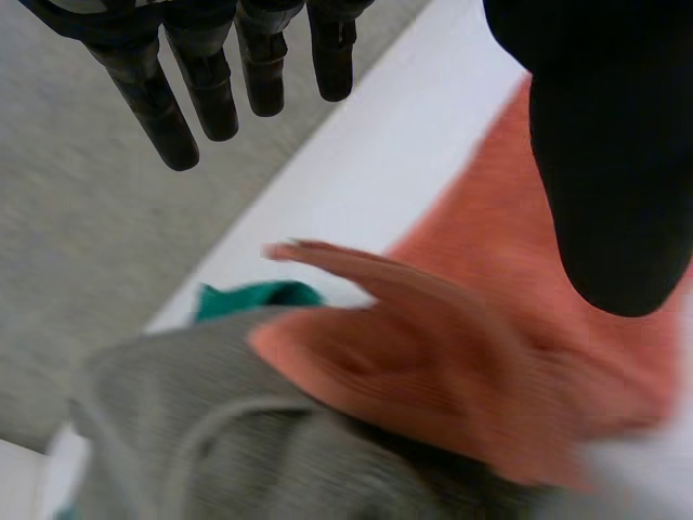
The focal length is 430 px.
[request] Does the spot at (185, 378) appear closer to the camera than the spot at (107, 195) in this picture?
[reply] Yes.
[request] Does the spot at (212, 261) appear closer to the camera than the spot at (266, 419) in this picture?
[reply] No.
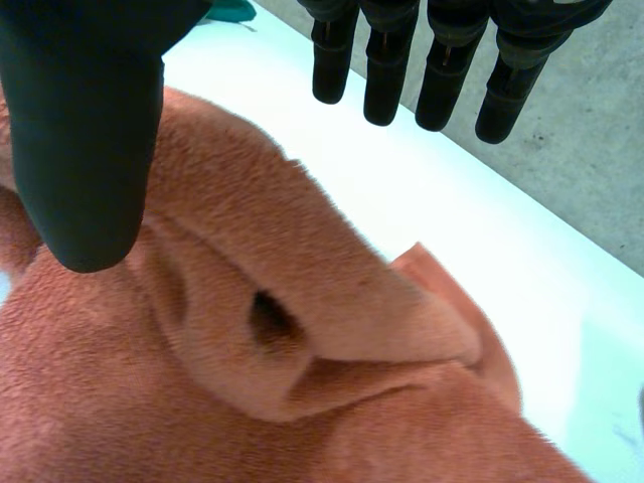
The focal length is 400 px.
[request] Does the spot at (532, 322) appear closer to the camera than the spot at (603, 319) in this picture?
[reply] Yes.
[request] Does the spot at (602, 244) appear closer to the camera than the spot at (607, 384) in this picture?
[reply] No.
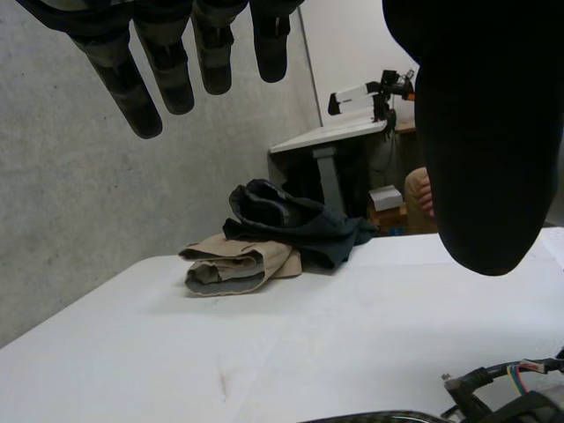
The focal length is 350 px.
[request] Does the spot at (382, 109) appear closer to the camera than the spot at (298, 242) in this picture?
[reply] No.
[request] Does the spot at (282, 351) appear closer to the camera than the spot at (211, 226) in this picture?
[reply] Yes.
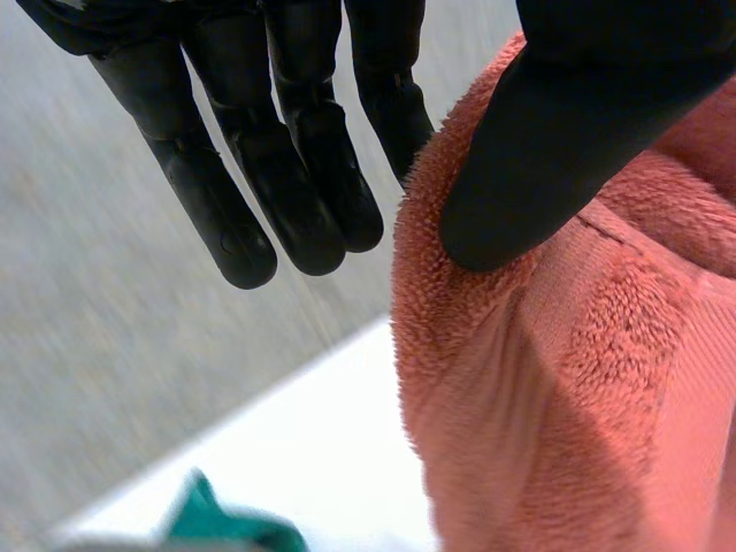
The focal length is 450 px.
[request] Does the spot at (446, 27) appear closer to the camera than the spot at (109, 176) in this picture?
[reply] No.
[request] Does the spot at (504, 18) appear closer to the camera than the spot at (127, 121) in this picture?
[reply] No.
